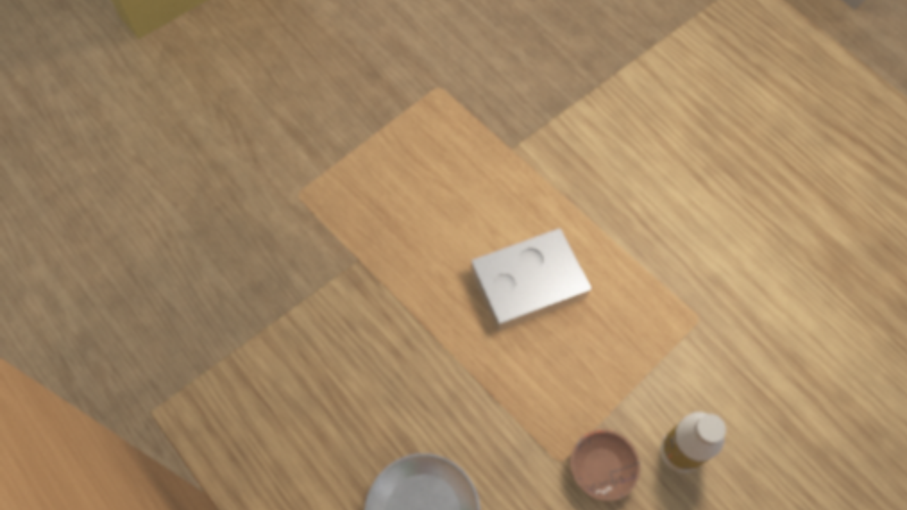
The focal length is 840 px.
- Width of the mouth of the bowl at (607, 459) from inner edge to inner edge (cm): 7.5
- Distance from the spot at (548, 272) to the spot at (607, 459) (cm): 23.7
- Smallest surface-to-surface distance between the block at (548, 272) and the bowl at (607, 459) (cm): 16.1
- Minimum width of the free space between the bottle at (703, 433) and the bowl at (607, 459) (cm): 3.5
